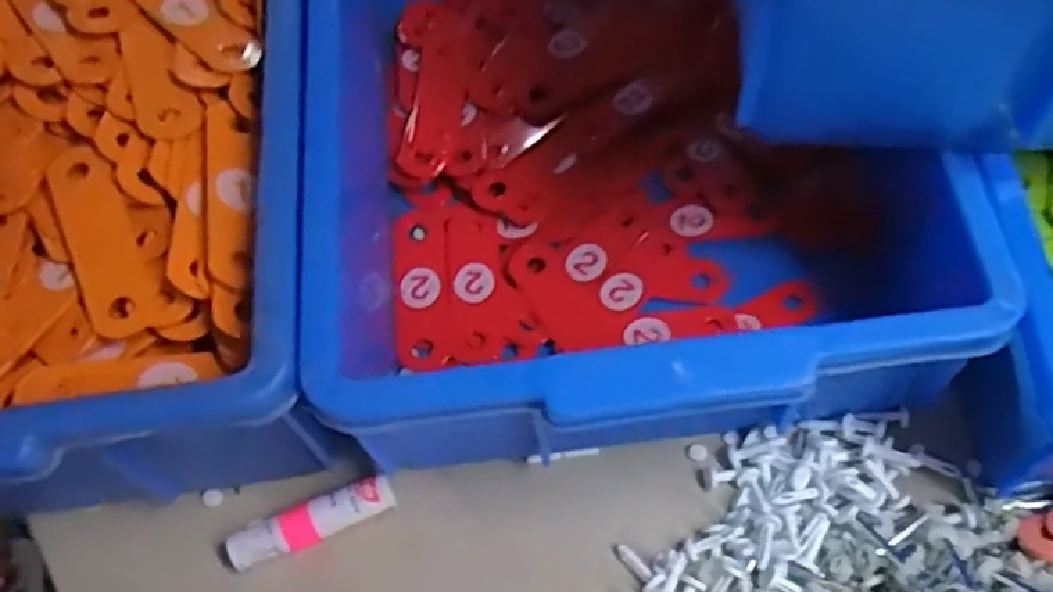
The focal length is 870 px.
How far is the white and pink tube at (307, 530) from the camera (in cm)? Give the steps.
Endpoints: (221, 560), (391, 488)
Physical size ≈ 7.4 cm
Size in the image = √((391 - 221)² + (560 - 488)²) = 185 px
Distance = focal length · physical size / size in the image = 870 · 7.4 / 185 = 34.8 cm
